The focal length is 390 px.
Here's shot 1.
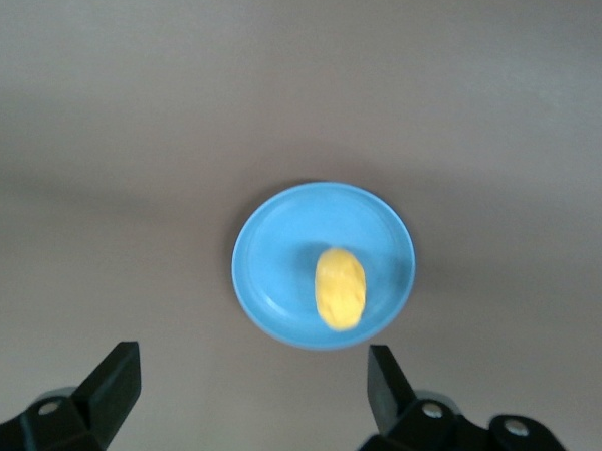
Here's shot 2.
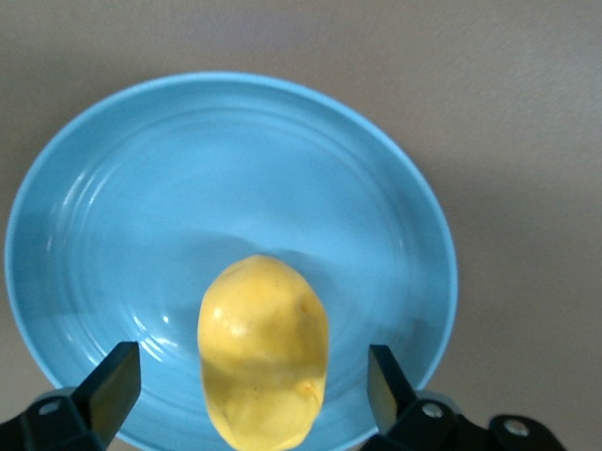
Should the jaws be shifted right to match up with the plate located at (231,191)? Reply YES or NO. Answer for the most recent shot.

NO

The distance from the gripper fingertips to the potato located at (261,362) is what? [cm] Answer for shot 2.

2.5

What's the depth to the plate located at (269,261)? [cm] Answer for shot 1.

43.5

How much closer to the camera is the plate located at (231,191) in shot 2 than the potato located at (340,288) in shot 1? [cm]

21.8

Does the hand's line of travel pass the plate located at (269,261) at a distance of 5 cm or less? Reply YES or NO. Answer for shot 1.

YES

